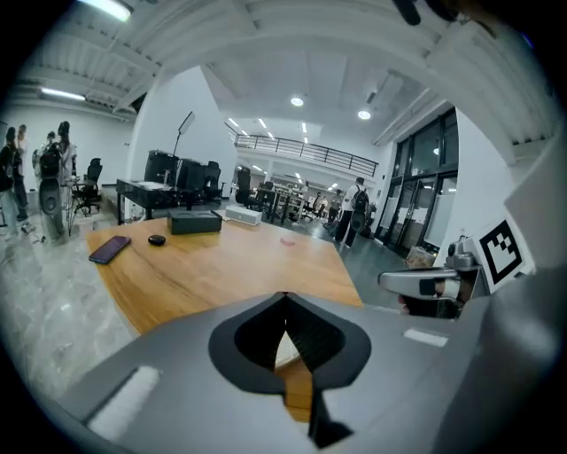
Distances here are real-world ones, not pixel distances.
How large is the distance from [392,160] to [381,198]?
1.781 m

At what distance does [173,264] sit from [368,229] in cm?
608.0

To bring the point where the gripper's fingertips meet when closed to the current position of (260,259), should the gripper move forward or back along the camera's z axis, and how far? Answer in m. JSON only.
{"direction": "forward", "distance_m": 0.396}

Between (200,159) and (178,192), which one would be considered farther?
(200,159)

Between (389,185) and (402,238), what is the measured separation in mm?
2510

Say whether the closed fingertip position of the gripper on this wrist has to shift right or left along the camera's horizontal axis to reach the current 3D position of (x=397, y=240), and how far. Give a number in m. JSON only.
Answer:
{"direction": "right", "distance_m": 3.701}

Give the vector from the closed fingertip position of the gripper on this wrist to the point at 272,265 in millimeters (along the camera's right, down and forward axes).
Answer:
(-47, 91, 377)

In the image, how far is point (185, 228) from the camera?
51.2cm

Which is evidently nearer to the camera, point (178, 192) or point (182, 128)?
point (178, 192)

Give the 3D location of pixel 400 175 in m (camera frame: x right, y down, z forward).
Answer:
(4.596, -2.036, 4.071)

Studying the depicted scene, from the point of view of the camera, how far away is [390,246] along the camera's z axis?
3.945 metres

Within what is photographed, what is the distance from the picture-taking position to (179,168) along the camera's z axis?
2421 millimetres

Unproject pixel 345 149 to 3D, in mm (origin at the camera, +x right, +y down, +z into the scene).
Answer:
(2887, -3555, 5305)

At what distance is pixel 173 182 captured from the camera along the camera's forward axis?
2149mm

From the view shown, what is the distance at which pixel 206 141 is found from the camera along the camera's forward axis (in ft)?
9.894

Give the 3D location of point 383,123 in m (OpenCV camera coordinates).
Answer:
(4.071, -4.199, 3.859)

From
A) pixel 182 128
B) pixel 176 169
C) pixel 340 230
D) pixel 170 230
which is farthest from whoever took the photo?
pixel 340 230

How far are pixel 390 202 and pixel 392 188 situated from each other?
2.169ft

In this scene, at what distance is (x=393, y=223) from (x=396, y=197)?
1.116 metres

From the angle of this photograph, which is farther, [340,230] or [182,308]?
[340,230]

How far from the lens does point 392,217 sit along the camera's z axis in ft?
13.644

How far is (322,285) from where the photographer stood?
0.433m

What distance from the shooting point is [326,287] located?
42.7 centimetres

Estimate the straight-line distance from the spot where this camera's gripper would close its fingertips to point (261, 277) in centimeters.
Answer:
31.8

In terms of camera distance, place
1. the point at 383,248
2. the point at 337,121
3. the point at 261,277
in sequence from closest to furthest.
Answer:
the point at 261,277 → the point at 383,248 → the point at 337,121

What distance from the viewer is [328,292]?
1.322ft

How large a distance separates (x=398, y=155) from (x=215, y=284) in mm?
7129
